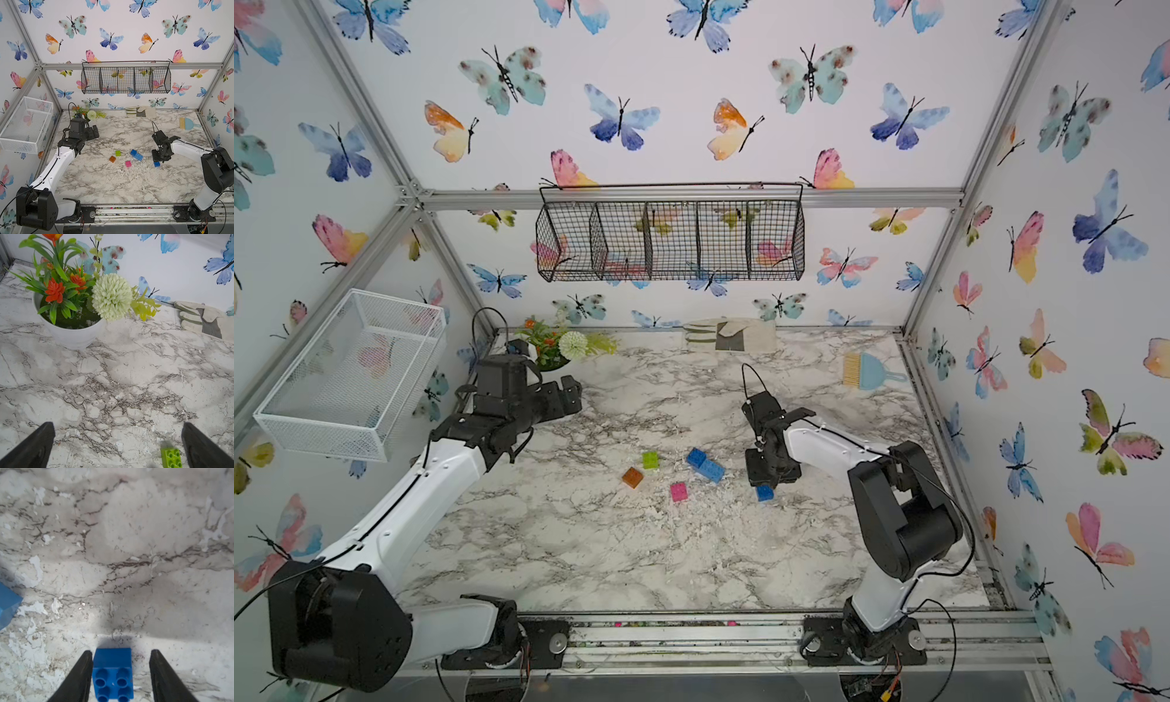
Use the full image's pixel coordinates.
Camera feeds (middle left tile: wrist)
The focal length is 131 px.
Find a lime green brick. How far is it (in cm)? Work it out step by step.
Pixel: (171, 458)
Edges: (161, 457), (181, 457)
Span in pixels = 181 - 161 = 20 px
True span ≈ 3.8 cm
Distance = focal length × true span / span in pixels = 131 × 3.8 / 20 = 24.9 cm
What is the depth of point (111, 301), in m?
0.194
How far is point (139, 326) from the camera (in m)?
0.398
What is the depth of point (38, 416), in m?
0.255
